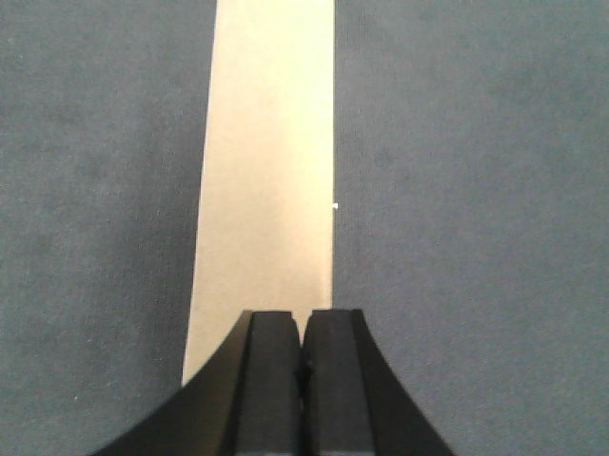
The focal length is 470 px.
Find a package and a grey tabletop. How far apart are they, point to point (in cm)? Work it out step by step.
Package: pixel (267, 171), depth ≈ 18.4 cm
Grey tabletop: pixel (476, 190), depth ≈ 36.5 cm
Difference across the image ≈ 15.0 cm
Depth difference = 36.5 − 18.4 = 18.1 cm
Total distance = √(difference across the image² + depth difference²) = √(15.0² + 18.1²) = 23.5 cm
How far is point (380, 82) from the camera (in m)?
0.389
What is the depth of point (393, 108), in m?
0.382
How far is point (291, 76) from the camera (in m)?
0.199
